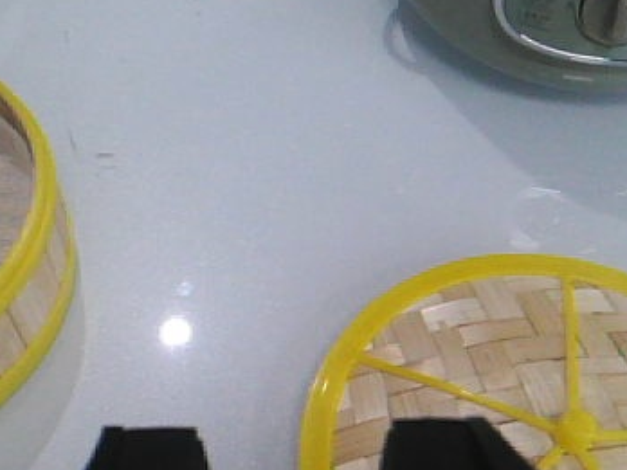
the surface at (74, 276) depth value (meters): 0.446
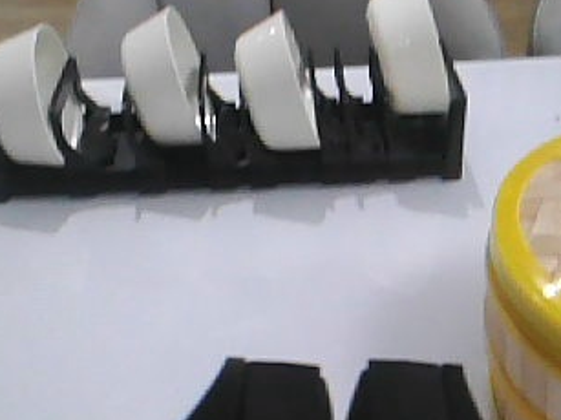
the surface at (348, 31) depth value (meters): 1.047
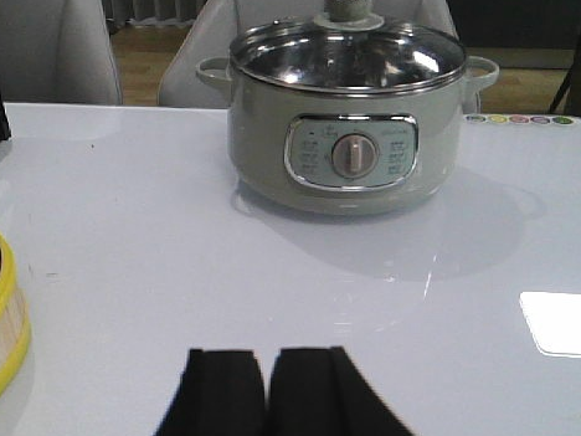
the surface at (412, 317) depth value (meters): 0.493
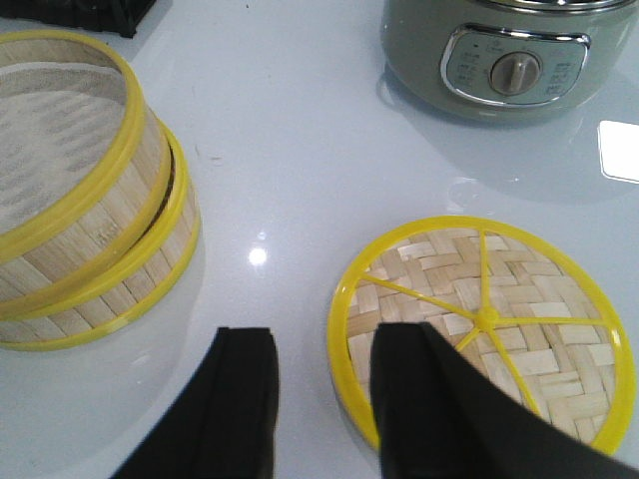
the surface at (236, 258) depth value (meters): 0.425
